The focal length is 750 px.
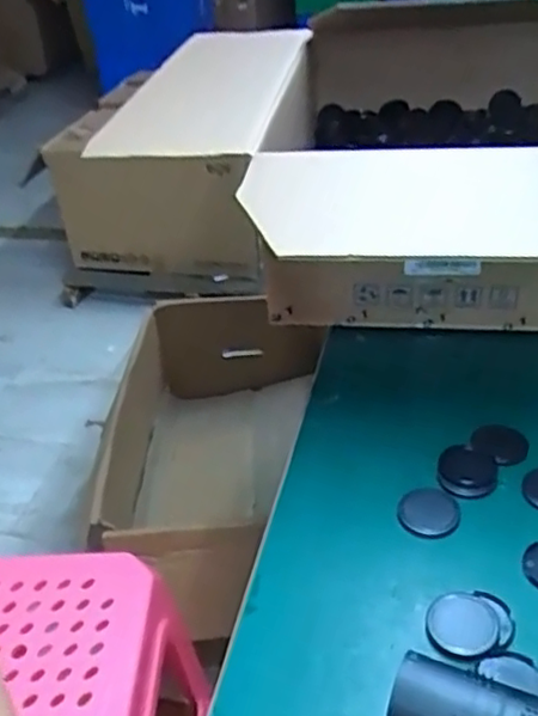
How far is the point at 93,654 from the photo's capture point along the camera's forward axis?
870mm

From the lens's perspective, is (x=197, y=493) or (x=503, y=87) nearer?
(x=503, y=87)

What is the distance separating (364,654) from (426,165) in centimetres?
48.8

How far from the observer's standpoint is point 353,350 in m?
0.857

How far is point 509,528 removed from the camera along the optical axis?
627mm

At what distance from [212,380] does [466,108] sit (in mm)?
861

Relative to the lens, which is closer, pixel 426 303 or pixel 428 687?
pixel 428 687

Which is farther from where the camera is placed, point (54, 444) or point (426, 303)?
point (54, 444)

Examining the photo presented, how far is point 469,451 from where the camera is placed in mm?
702

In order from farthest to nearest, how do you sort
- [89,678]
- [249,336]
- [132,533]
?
[249,336] → [132,533] → [89,678]

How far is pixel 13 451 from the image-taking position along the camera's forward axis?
1.920 m

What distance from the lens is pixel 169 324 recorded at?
5.794 ft

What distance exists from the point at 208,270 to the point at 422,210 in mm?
1531

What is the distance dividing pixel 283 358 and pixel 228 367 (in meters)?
0.154

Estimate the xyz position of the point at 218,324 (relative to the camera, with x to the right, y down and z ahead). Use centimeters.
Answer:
(-11.6, -7.6, 170.9)

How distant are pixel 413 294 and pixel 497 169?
0.172 meters

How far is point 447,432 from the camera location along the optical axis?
0.719 meters

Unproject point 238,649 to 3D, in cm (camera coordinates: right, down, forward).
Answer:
(-2.3, 21.7, 56.3)

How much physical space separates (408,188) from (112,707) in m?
0.650

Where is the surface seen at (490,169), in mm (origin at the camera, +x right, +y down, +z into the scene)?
(221, -189, 748)

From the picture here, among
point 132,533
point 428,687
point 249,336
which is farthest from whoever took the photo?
point 249,336

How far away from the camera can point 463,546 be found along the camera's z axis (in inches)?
24.36

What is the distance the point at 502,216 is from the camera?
0.780m
